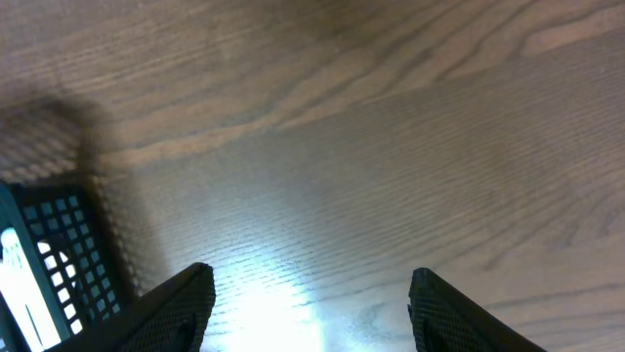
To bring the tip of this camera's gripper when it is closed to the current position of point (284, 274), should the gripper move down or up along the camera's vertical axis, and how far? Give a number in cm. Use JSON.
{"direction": "down", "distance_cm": 5.7}

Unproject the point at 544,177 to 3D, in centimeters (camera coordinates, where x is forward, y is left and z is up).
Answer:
(28.4, -21.3, -0.3)

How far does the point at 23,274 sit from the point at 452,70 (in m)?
0.408

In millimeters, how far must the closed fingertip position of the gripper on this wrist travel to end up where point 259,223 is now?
197

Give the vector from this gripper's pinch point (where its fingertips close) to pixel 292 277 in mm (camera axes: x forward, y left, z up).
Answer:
(197, 16, -60)

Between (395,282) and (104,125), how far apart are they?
0.976ft

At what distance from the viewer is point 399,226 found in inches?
11.34

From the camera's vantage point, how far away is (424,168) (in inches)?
11.12

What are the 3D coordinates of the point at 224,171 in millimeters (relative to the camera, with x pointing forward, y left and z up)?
(281, 76, 3)

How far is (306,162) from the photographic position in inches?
11.06

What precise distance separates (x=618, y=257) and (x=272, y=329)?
32.9 cm

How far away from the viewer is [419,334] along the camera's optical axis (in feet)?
0.307

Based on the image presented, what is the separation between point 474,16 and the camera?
0.882 feet

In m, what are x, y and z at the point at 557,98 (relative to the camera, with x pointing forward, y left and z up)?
(0.277, -0.219, 0.067)

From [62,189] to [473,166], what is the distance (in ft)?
1.136

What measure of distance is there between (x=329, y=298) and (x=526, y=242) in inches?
7.47

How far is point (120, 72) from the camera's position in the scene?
0.888ft

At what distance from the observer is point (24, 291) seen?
27.2 centimetres

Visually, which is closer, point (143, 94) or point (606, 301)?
point (143, 94)

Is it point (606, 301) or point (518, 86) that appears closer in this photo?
point (518, 86)

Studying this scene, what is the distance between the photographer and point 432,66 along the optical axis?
27.3 cm

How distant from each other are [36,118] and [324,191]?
0.260 metres

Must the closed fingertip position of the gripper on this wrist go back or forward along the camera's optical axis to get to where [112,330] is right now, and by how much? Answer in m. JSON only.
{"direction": "back", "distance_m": 0.036}

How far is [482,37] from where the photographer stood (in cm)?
27.1

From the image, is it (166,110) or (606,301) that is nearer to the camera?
(166,110)
